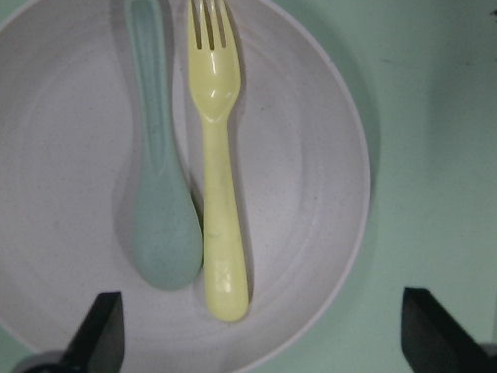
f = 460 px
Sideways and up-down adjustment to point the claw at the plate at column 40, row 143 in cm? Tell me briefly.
10.6 cm to the left and 4.7 cm up.
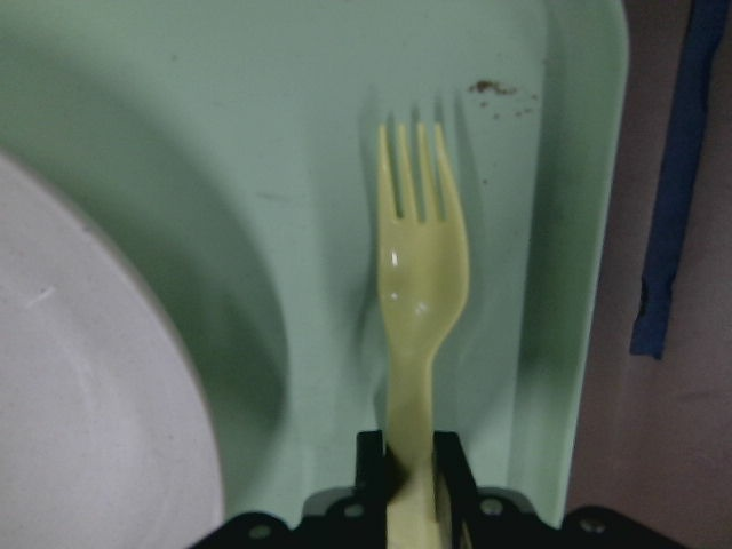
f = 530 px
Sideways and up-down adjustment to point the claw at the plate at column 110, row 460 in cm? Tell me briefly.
9.0 cm to the left and 0.2 cm up.
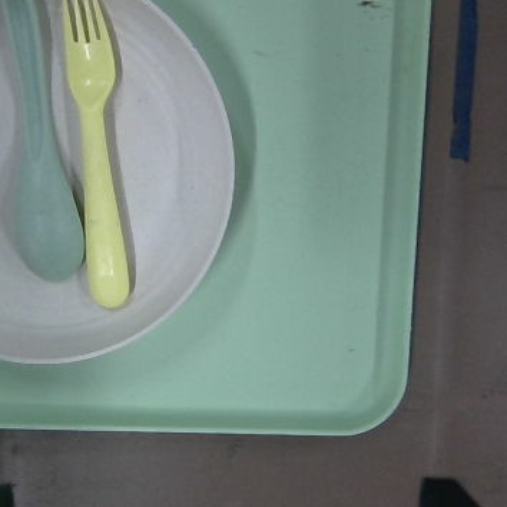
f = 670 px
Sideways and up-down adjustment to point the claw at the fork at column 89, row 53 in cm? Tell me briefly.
5.1 cm to the left and 14.2 cm up.
